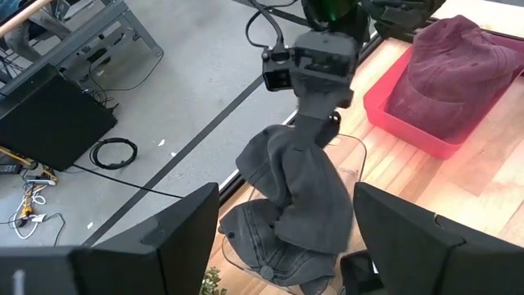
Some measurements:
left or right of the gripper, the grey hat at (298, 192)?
Right.
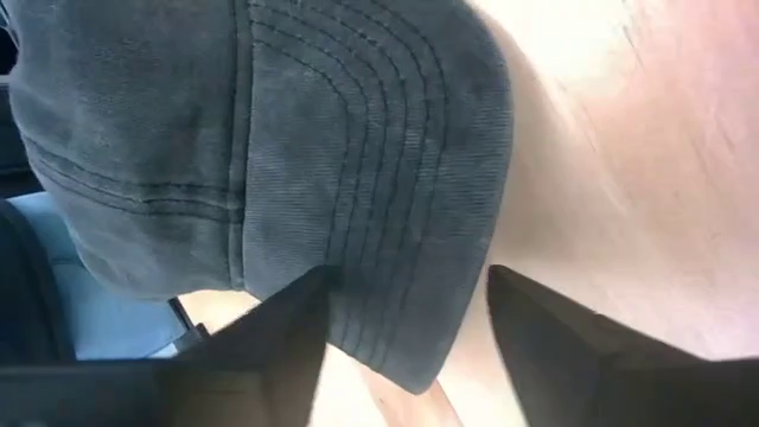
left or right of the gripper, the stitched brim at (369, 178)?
Left.
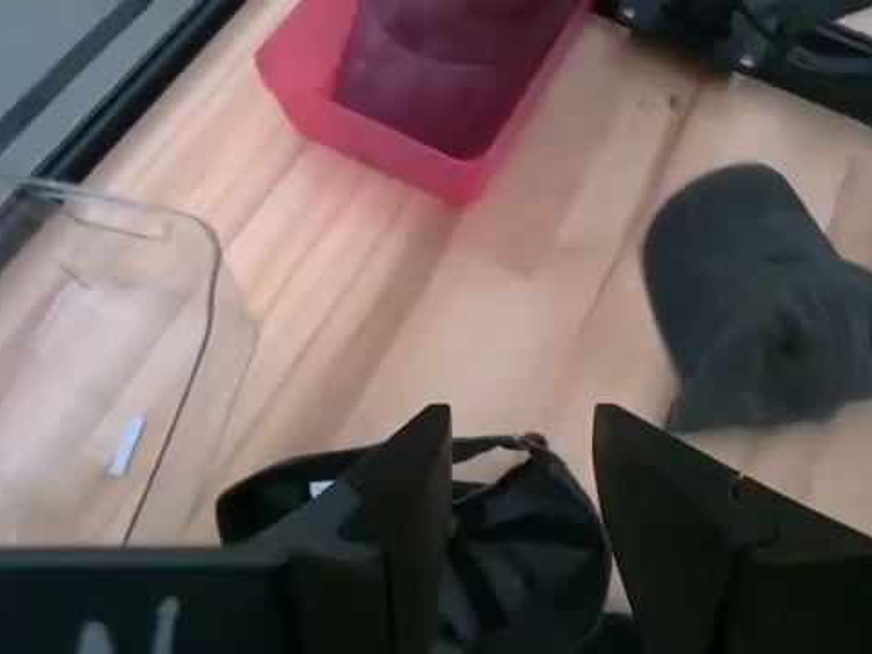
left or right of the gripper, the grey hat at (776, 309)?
Right.
